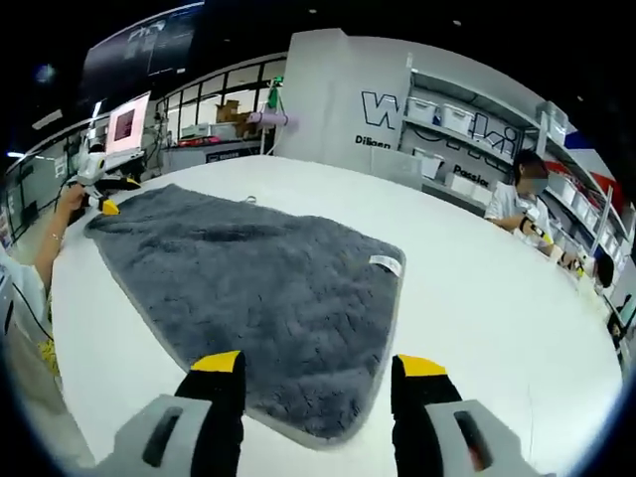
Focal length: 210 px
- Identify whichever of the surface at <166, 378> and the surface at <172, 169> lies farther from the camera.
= surface at <172, 169>
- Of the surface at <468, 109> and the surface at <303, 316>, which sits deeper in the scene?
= surface at <468, 109>
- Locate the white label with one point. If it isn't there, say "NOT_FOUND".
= <386, 263>
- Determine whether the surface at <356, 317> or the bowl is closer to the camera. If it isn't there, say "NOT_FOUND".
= NOT_FOUND
